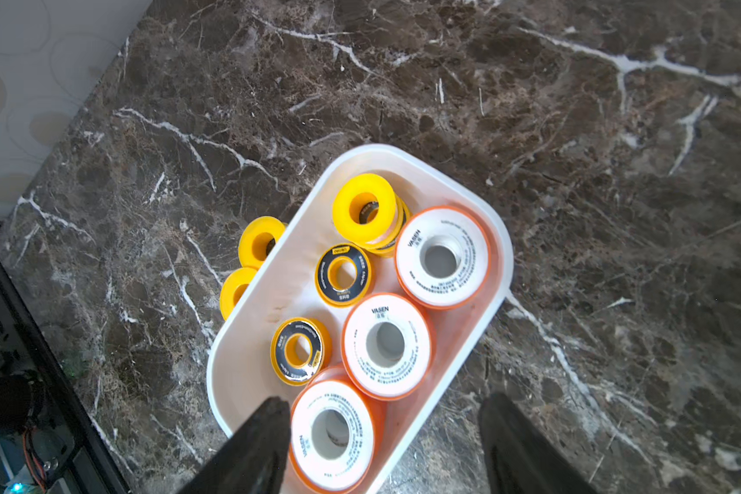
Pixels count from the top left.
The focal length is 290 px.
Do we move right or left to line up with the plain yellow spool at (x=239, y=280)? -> Left for the plain yellow spool at (x=239, y=280).
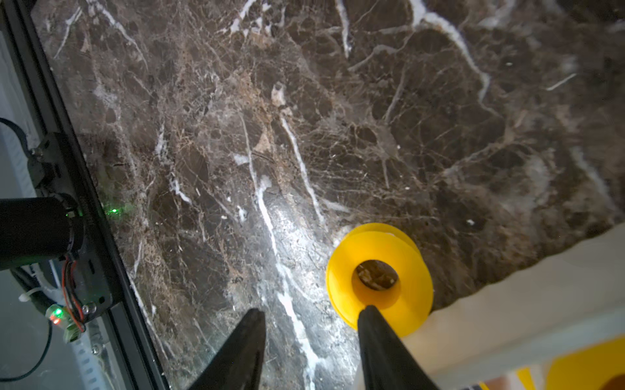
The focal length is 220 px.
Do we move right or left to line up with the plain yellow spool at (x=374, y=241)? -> Right for the plain yellow spool at (x=374, y=241).
